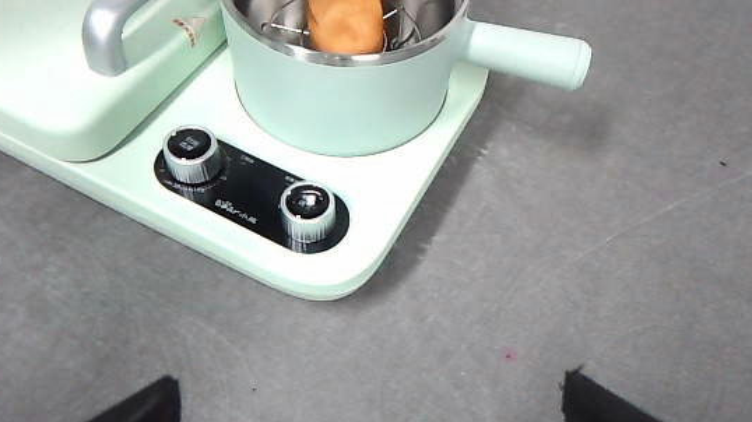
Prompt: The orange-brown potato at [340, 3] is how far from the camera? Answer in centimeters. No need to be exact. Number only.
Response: 39

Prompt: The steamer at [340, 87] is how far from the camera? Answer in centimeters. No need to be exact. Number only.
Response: 37

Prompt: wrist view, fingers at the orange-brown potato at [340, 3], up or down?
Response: up

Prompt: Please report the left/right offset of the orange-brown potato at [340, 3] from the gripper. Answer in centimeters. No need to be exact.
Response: 2 left

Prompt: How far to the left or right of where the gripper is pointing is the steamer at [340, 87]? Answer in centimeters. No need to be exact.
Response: 2 left

